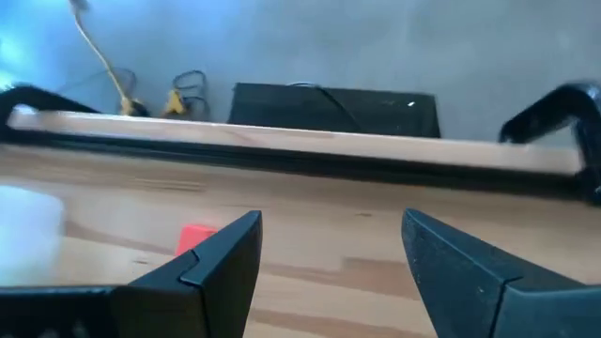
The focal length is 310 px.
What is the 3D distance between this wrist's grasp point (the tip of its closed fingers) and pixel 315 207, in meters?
0.183

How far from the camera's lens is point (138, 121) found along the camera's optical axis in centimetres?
34.2

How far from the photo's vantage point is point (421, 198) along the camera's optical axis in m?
0.274

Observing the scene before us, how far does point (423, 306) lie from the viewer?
258mm

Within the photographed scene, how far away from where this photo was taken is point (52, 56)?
1.542 metres

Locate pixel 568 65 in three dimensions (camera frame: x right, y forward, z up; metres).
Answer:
(0.924, 1.061, 0.367)

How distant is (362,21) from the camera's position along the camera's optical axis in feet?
4.107

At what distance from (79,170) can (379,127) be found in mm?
524

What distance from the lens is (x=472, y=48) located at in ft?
3.742

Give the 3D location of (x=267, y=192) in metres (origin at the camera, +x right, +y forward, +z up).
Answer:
(-0.038, 0.303, -0.023)

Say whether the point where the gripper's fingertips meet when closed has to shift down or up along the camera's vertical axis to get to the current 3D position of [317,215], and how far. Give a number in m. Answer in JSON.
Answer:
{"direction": "down", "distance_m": 0.025}

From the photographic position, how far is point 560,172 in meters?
0.242

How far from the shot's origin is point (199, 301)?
0.058 m

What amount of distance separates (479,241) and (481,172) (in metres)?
0.207

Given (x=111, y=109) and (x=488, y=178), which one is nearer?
(x=488, y=178)

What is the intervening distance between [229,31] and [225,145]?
1252mm

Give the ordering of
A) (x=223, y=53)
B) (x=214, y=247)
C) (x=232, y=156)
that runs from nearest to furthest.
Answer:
(x=214, y=247) < (x=232, y=156) < (x=223, y=53)

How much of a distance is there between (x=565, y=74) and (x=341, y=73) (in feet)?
2.582

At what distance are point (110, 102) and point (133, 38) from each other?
1.124 feet

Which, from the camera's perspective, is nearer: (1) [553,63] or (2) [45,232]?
(2) [45,232]

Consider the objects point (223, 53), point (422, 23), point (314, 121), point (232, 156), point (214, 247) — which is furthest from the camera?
point (223, 53)

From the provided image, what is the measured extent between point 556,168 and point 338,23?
120.0cm

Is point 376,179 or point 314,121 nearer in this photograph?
point 376,179

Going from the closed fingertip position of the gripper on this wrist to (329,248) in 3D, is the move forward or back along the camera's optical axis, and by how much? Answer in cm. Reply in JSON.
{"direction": "forward", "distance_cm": 17.3}

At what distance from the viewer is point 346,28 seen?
126.0 centimetres

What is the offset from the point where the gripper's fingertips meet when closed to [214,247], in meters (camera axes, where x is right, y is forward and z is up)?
(-0.033, -0.033, -0.001)

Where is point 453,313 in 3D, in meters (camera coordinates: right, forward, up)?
(0.037, 0.076, -0.036)
